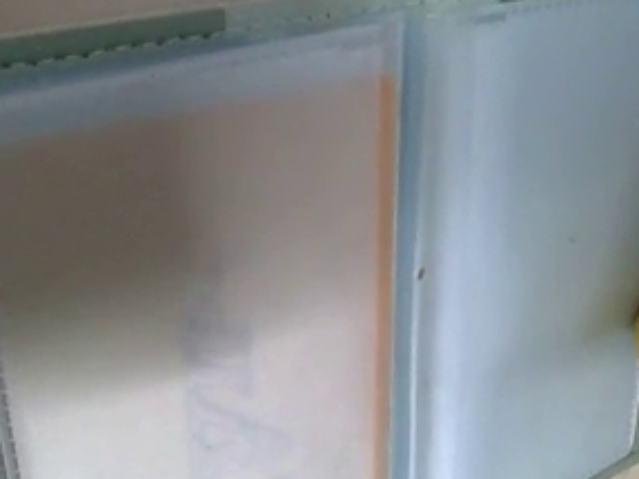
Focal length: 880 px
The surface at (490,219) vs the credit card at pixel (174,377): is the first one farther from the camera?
yes

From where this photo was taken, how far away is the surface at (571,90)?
137 mm

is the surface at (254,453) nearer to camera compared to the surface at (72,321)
no

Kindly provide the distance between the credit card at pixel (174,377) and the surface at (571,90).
75 mm

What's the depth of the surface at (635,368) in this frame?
175 mm

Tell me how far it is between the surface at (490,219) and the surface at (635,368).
61 mm

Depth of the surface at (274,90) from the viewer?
105 mm

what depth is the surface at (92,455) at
102 mm

